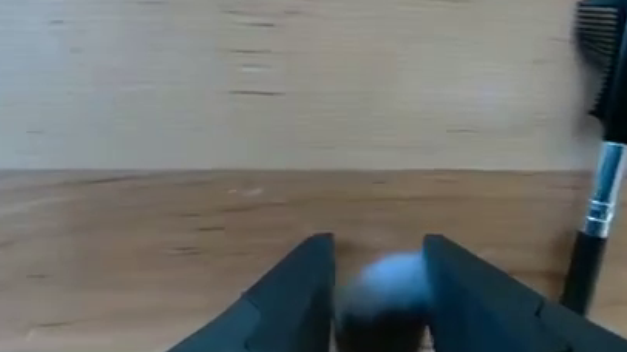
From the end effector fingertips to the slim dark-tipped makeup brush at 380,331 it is 1.6 centimetres.
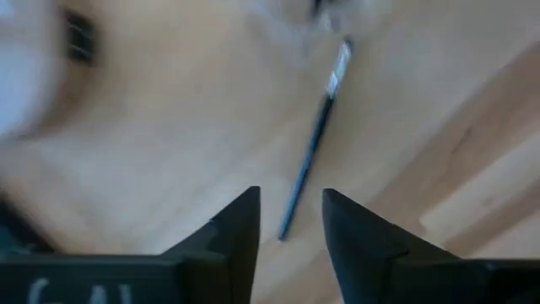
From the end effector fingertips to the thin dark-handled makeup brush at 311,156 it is 7.7 centimetres.
